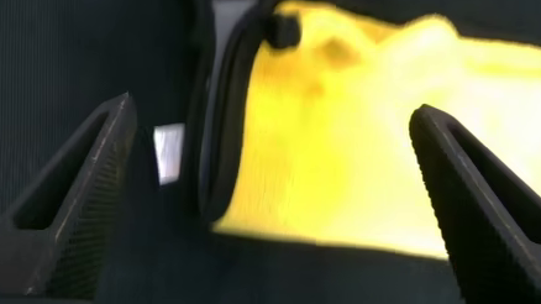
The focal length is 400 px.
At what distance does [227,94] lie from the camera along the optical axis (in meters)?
0.186

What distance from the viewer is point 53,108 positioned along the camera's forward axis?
0.552 ft

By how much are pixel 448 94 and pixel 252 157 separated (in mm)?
137

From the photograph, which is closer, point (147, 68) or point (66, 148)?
point (66, 148)

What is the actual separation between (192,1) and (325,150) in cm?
10.1

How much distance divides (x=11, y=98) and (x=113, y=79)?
0.044m

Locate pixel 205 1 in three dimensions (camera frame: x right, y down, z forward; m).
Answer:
(-0.034, -0.077, 0.200)

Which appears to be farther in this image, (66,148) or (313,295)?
(313,295)

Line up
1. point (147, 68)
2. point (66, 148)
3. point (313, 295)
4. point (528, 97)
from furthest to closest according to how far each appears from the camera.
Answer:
point (528, 97), point (313, 295), point (147, 68), point (66, 148)

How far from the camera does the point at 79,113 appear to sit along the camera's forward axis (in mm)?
173

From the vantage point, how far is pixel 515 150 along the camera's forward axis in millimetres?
276

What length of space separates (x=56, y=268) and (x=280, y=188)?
133mm

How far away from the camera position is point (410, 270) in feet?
0.826

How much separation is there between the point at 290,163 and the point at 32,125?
11.9 cm

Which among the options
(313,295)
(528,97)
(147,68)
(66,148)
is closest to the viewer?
(66,148)

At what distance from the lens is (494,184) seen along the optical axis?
0.097m

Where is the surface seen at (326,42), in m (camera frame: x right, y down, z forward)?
(0.028, -0.055, 0.201)

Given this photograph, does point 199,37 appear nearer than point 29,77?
No

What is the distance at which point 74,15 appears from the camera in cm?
17.3

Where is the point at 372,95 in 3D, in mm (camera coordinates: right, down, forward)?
(52, -29, 211)

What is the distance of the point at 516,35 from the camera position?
306 millimetres

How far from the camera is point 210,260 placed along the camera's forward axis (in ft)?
0.647

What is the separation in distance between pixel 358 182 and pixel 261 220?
0.054m
